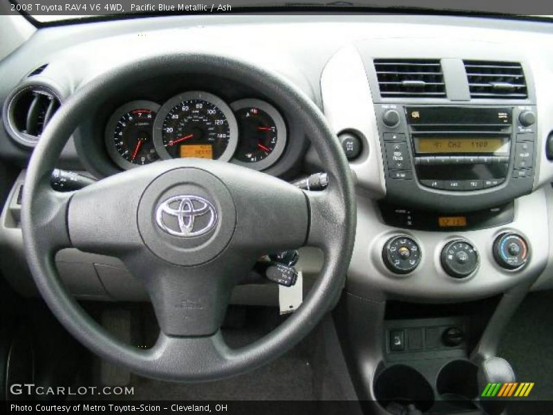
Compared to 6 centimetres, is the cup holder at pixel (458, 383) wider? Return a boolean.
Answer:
true
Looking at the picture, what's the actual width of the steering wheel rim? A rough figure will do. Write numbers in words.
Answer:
thirty-eight centimetres
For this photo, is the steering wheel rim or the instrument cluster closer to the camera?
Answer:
the steering wheel rim
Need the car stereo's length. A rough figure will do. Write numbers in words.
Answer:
twenty-two centimetres
